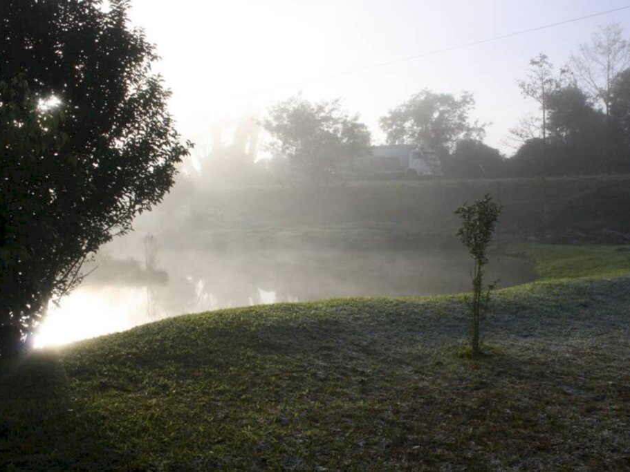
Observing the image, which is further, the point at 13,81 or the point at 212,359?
the point at 212,359

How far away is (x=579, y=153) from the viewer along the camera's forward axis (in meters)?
41.5

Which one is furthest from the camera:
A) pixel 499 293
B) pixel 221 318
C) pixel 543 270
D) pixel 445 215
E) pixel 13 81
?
pixel 445 215

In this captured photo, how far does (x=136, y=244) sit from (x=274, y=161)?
28.9 m

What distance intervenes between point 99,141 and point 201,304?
9.69 metres

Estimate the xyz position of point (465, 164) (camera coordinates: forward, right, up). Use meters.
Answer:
(46.70, 10.85, 5.20)

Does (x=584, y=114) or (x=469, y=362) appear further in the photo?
(x=584, y=114)

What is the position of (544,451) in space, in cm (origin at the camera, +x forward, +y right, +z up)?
(538, 192, -180)

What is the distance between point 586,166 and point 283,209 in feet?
67.8

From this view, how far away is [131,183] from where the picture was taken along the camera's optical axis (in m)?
8.05

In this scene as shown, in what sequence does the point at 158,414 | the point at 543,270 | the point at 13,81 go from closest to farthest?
the point at 13,81, the point at 158,414, the point at 543,270

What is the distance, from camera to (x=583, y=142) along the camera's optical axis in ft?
137

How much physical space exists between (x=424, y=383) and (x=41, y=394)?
3.97 metres

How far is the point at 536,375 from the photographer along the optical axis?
24.9ft

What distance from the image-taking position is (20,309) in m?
5.54

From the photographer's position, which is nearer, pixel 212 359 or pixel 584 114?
pixel 212 359

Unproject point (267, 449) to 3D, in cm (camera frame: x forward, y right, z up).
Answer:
(528, -38, -173)

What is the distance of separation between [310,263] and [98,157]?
62.2 feet

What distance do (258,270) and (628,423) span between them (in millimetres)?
19245

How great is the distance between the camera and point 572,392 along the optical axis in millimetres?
6950

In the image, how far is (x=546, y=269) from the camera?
22322 mm

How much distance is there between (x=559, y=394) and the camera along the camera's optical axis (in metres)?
6.89

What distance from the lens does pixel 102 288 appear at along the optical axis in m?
20.6
